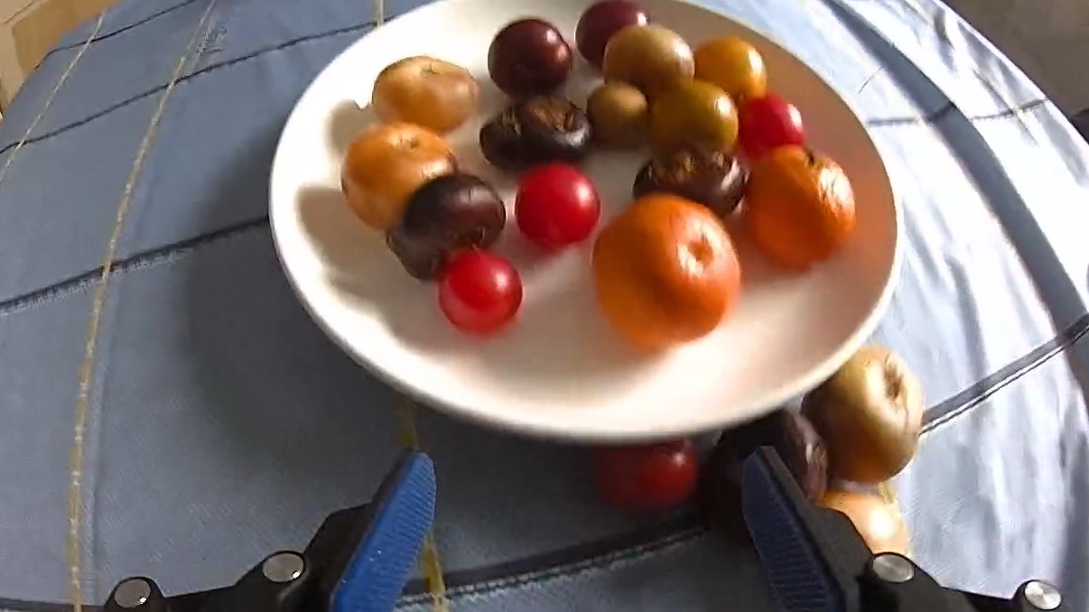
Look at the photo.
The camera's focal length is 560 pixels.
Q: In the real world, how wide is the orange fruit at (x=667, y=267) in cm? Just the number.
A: 4.5
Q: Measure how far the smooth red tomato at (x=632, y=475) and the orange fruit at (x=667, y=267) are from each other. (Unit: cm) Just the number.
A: 6.0
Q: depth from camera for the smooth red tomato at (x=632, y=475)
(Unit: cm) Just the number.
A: 15.4
